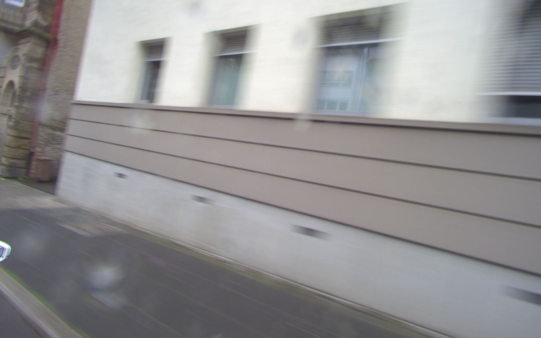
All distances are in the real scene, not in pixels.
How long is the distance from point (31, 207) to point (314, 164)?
260 inches

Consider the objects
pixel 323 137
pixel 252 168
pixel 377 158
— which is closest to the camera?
pixel 377 158

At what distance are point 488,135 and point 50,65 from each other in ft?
45.3

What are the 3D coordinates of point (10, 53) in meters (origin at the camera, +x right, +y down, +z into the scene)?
(-10.45, -4.72, 11.13)

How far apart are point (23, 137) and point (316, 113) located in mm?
11608

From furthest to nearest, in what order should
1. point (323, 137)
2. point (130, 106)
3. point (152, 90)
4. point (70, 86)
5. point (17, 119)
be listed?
point (70, 86) → point (17, 119) → point (152, 90) → point (130, 106) → point (323, 137)

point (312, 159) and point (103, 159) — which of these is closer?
point (312, 159)

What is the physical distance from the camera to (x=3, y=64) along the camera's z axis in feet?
36.8

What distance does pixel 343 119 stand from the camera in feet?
11.9

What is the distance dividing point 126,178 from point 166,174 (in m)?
1.37

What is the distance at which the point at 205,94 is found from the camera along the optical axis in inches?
212

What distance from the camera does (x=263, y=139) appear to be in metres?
4.28

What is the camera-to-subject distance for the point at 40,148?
1081 cm

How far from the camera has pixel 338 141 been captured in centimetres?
365

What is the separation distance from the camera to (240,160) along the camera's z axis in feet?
14.7

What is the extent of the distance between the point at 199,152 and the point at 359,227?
2.99m

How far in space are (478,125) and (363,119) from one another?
1.19 m

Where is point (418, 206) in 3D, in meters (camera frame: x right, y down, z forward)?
(1.65, 0.32, 3.12)

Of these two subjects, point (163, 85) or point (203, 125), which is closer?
point (203, 125)

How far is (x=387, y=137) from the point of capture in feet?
11.1

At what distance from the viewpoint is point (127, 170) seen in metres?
6.06

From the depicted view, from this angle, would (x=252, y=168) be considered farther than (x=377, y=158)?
Yes

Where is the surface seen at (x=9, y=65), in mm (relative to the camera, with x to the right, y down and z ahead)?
(-10537, -4308, 11170)
